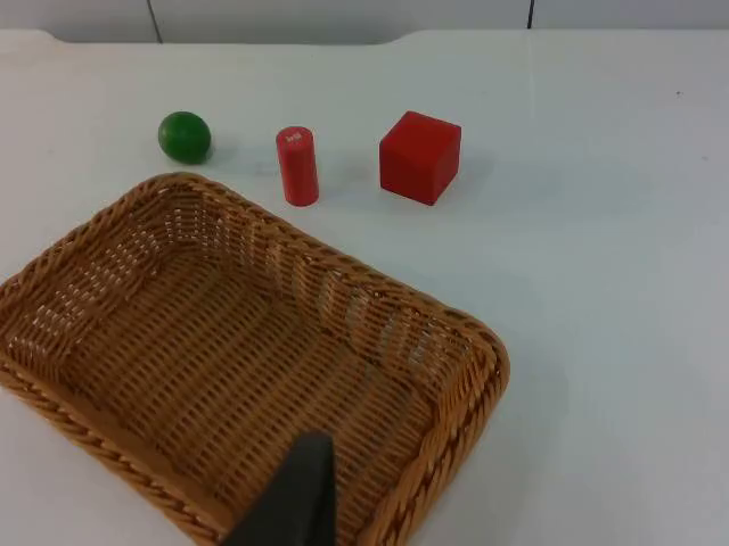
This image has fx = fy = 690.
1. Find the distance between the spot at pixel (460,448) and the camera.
36 cm
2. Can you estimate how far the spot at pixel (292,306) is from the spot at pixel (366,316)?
6 cm
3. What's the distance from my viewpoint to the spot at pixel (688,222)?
54 cm
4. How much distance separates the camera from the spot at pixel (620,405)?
43 cm
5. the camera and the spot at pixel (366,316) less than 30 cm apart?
No
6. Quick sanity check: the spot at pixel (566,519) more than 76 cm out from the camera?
No
